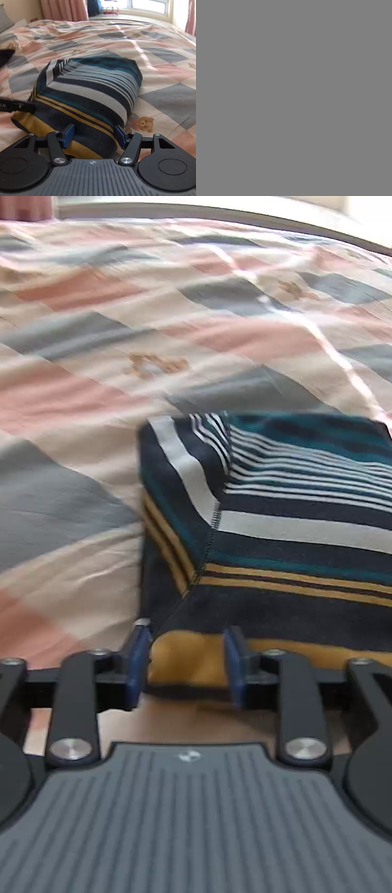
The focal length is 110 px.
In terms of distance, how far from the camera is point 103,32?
571 millimetres

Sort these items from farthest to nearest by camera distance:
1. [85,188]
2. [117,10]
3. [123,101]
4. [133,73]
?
[117,10] → [133,73] → [123,101] → [85,188]

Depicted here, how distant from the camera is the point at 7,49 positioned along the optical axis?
1.499 feet

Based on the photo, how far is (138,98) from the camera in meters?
0.24

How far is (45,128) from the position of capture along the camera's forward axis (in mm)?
152

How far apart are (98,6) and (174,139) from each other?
2.04m

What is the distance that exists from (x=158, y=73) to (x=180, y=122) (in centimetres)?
16.7

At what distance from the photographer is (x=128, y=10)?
5.139 ft

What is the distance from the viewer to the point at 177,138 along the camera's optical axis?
0.17 metres

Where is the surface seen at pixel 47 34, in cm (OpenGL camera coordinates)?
(-35.2, 45.7, -65.1)

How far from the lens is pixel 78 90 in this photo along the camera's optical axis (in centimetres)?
19.5

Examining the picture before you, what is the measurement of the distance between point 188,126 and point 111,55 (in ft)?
1.05

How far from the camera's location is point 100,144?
0.443 ft

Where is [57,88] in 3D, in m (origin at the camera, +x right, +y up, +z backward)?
(-0.078, 0.019, -0.213)

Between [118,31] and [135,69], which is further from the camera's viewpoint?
[118,31]

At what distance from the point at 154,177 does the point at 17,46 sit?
2.511 ft

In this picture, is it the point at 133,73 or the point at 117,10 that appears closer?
the point at 133,73

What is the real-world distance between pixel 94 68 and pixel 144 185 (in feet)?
0.79

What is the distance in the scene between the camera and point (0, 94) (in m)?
0.30

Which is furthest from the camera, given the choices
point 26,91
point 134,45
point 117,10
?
point 117,10

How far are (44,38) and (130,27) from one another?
0.57 m

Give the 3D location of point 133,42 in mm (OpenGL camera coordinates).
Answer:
(161, 248, -442)

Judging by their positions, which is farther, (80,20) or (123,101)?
(80,20)
